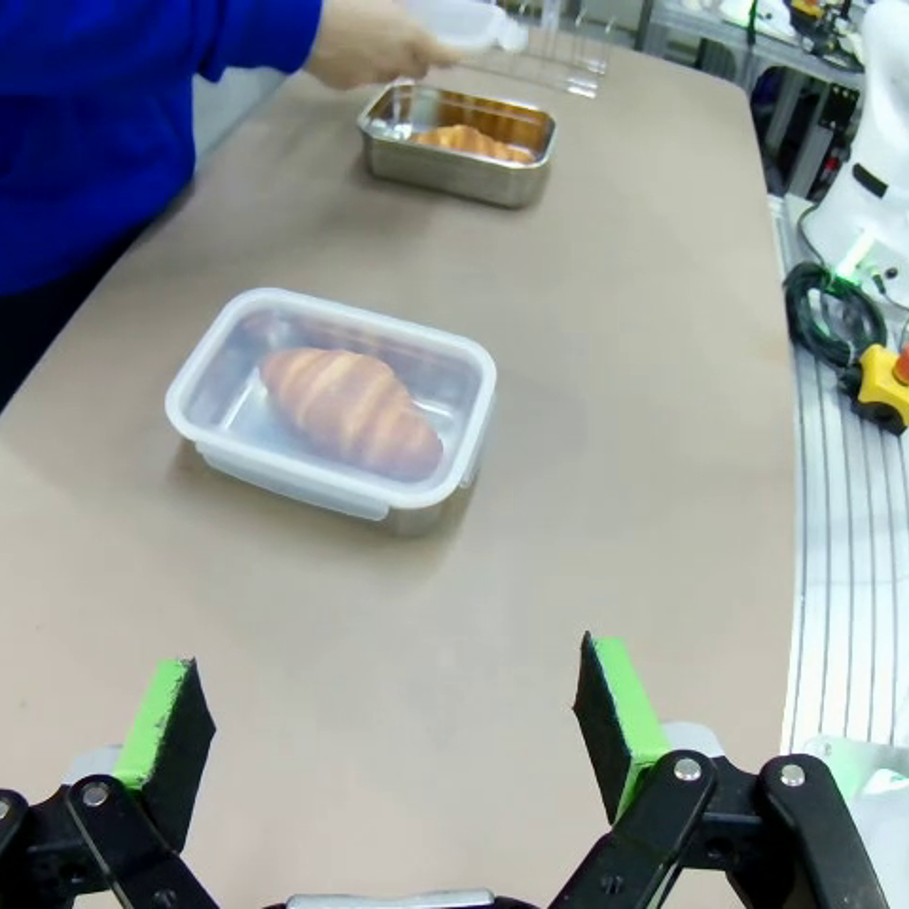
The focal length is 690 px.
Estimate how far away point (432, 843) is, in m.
0.333
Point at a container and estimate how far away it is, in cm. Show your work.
Position in the image: (222, 408)
Opposite edges: (189, 356), (480, 452)
Size in pixels = sqrt((480 - 189)^2 + (452 - 356)^2) = 306 px
True size: about 19.6 cm
Distance = focal length * true size / size in pixels = 690 * 19.6 / 306 = 44.2 cm
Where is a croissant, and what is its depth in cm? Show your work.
Position in the image: (341, 398)
Opposite edges: (316, 449), (391, 368)
Size in pixels = sqrt((391 - 316)^2 + (449 - 368)^2) = 110 px
True size: about 7.3 cm
Distance = focal length * true size / size in pixels = 690 * 7.3 / 110 = 45.8 cm
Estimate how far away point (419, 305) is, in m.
0.546
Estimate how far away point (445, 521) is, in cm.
44.1
